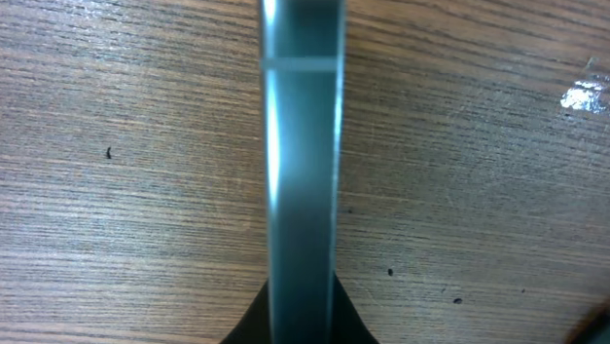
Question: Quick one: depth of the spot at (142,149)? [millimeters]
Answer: It's 100 millimeters away.

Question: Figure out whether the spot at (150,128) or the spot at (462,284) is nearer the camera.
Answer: It looks like the spot at (150,128) is nearer.

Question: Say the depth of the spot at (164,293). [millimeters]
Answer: It's 119 millimeters away.

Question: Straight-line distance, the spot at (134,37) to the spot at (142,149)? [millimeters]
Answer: They're about 33 millimeters apart.

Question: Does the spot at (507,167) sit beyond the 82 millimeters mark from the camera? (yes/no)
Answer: yes

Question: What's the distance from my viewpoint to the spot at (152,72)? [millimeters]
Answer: About 92 millimeters from the camera.

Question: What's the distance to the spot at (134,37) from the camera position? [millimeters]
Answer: About 88 millimeters.

